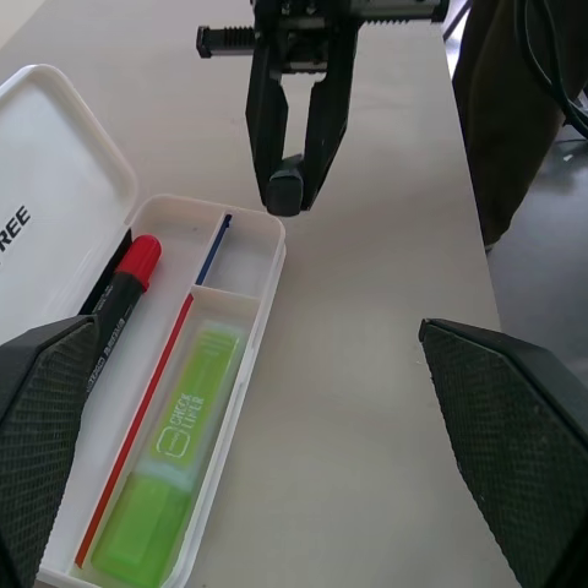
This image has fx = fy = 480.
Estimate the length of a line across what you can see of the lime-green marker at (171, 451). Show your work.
True span ~ 2.8 cm
Opposite edges: (146, 441), (202, 464)
Span in the image = sqrt((202 - 146)**2 + (464 - 441)**2) = 61 px
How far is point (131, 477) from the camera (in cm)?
21.1
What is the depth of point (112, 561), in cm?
19.0
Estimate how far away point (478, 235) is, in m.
0.319
